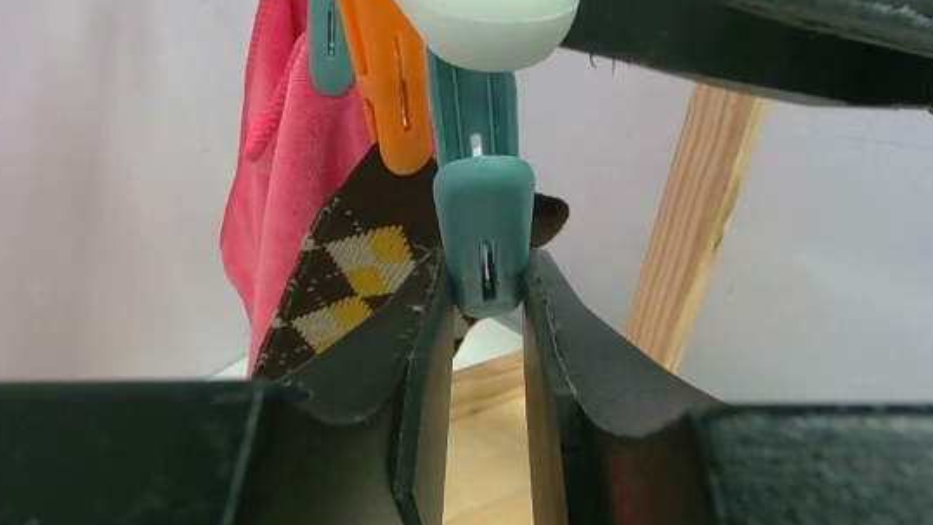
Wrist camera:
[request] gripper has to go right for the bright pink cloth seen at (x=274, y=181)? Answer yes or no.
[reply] No
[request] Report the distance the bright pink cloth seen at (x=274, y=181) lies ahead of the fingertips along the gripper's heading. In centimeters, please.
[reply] About 7.2 cm, forward only.
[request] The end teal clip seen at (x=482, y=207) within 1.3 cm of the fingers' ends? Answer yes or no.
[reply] No
